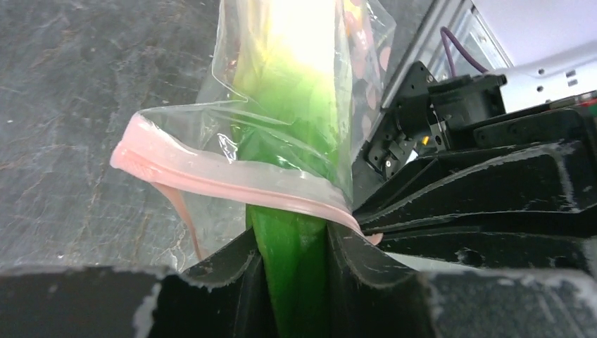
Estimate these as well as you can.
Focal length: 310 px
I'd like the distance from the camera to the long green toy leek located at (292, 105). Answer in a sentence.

From the lens, the long green toy leek located at (292, 105) is about 0.123 m away.

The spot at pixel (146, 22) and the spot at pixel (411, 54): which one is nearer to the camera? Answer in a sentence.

When the spot at pixel (146, 22) and the spot at pixel (411, 54) are compared by distance to the camera, the closer is the spot at pixel (146, 22).

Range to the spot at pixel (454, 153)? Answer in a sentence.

Relative to the camera, the spot at pixel (454, 153) sits at a depth of 0.154 m.

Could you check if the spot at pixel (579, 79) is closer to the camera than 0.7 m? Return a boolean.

true

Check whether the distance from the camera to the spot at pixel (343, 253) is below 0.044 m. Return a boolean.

false

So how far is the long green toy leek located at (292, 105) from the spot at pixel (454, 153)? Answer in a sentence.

In the real scene, the long green toy leek located at (292, 105) and the spot at pixel (454, 153) are separated by 0.088 m, point to point.

